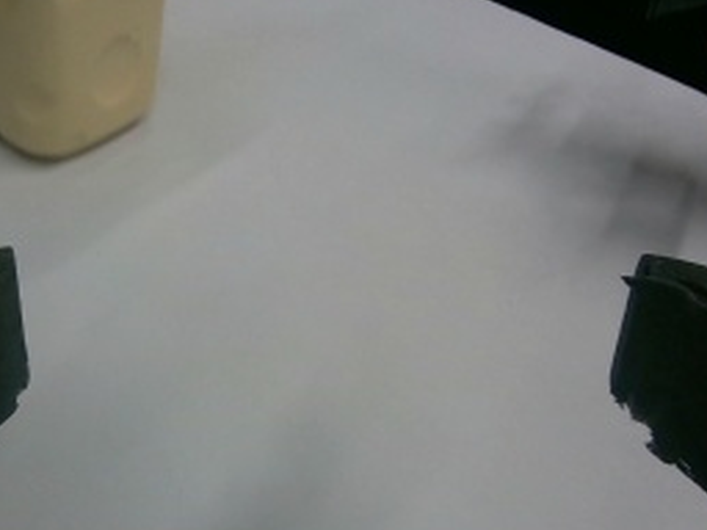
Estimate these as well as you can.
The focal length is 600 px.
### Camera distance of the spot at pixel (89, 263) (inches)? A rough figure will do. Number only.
9

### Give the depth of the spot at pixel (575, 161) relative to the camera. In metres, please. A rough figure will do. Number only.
0.40

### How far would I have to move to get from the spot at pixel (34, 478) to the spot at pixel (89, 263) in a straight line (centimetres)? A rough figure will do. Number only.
9

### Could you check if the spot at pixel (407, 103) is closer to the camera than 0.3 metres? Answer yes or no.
No

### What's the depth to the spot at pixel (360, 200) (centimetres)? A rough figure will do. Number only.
31

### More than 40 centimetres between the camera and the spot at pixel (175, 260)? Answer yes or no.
No

